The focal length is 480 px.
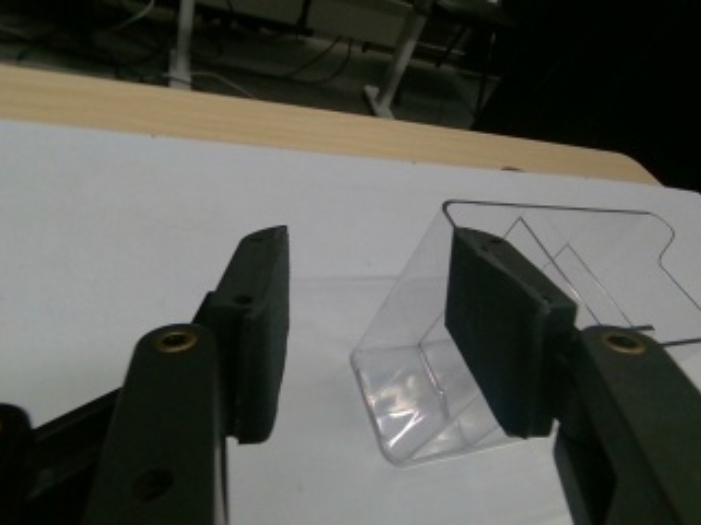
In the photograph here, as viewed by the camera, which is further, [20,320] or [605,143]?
[605,143]

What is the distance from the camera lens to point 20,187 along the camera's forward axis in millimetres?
248

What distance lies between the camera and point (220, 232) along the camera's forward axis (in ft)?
0.89

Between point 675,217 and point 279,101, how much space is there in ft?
4.64

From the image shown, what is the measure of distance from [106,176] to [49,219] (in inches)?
1.77

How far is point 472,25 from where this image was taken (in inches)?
69.26

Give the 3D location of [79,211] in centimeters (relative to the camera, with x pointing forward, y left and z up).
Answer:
(25.0, 14.5, 2.8)

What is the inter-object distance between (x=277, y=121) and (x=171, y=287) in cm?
21.7

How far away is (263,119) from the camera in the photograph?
40.0 cm

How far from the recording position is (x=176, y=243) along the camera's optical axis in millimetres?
256

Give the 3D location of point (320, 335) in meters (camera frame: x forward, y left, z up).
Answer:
(0.246, 0.015, -0.038)

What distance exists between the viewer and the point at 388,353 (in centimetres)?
24.9

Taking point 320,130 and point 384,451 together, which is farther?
point 320,130

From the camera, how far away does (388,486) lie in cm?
20.4

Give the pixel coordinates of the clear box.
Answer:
(417, 388)

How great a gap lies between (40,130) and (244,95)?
4.707 feet

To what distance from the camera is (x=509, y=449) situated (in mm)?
232

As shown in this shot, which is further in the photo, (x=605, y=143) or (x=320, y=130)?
(x=605, y=143)
